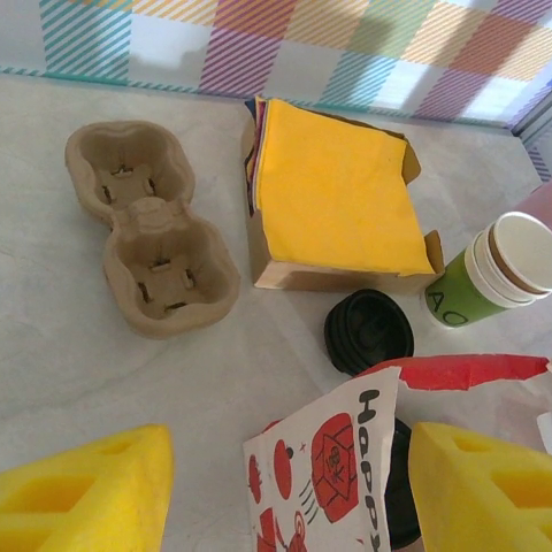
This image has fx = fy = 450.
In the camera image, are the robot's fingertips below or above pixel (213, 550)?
above
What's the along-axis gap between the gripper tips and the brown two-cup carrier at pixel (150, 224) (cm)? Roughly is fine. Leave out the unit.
30
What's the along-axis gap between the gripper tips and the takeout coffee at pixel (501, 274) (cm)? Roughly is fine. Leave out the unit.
31
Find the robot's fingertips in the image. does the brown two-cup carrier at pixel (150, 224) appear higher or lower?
higher
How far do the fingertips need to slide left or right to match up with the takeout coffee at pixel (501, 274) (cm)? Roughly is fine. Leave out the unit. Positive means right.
20
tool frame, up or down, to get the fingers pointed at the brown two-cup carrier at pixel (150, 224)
down
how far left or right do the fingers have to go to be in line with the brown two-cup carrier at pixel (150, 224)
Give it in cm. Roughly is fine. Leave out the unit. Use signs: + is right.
-12
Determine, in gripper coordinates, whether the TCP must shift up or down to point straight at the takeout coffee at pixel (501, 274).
down
